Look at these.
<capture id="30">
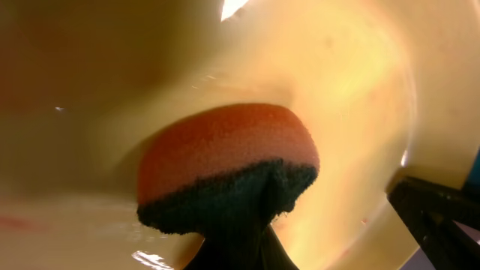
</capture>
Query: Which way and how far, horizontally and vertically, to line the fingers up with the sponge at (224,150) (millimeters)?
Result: 4 mm to the left / 35 mm up
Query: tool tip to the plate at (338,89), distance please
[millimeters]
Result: 62 mm
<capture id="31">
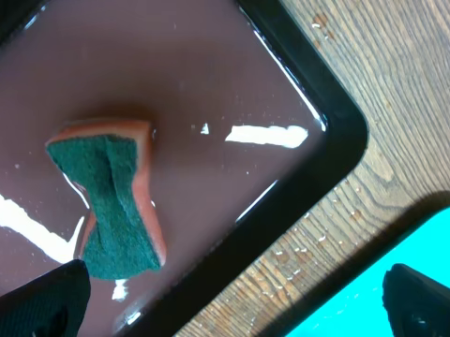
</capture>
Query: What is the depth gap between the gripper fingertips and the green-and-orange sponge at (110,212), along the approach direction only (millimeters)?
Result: 70 mm
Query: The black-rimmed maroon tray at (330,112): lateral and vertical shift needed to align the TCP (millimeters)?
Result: 61 mm to the right / 18 mm up
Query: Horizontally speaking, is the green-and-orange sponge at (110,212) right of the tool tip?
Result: nope
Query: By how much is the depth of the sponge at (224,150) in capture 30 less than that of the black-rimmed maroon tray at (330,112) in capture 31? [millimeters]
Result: 123 mm
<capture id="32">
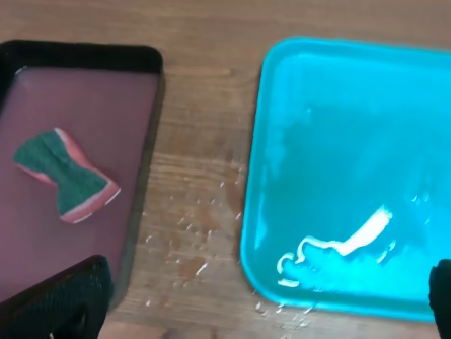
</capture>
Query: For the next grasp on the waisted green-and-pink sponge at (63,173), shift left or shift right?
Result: left
